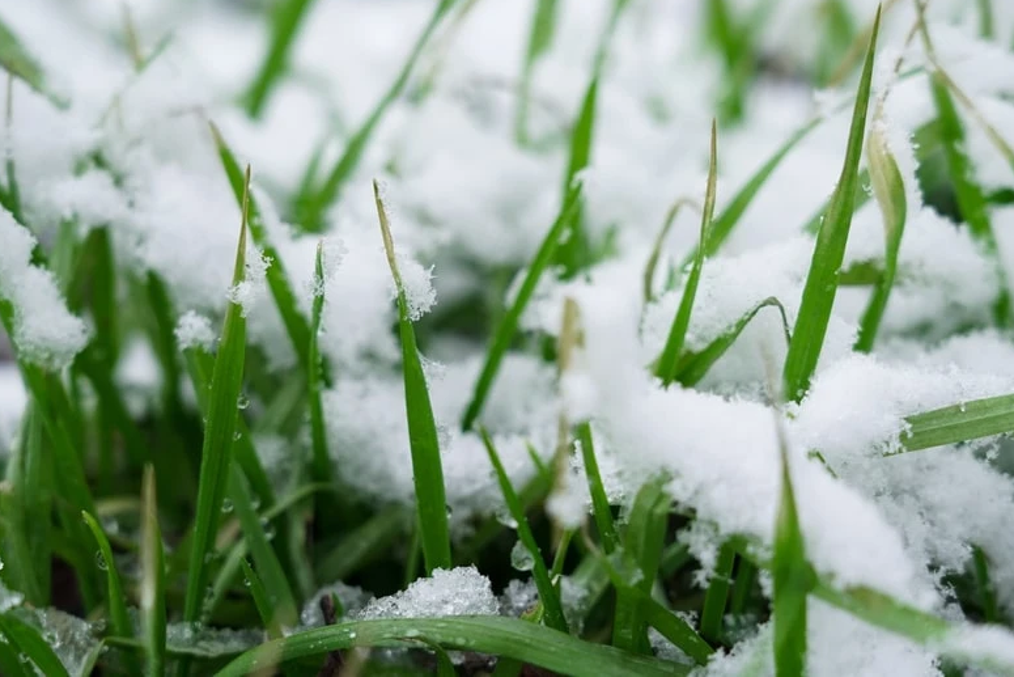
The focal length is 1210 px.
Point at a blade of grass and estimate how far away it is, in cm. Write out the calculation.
Location: (217, 432)
Edge pixels: (190, 621), (245, 189)
Size in the image = √((245 − 190)² + (621 − 189)²) = 435 px
Real size ≈ 4.7 cm
Distance from the camera = focal length × real size / size in the image = 1210 × 4.7 / 435 = 13.1 cm
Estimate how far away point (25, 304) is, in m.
0.146
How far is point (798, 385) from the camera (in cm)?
13.2
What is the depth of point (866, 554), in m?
0.109
